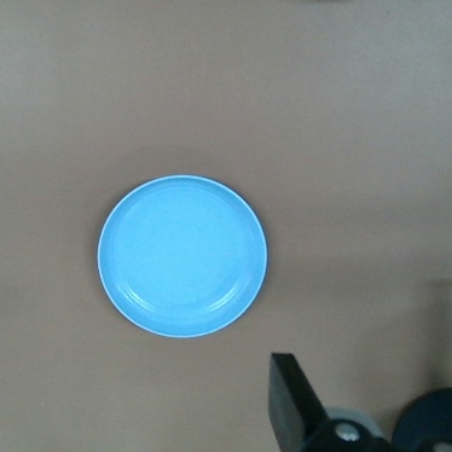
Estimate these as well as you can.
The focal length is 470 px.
(1) Distance the end effector must still advance to come level with the blue dish at (181, 256), in millimetres? Digits only.
Solution: 397
(2) what's the side-to-side gap from the fingers to the blue dish at (181, 256)
Report lengths in millimetres.
Solution: 32 right
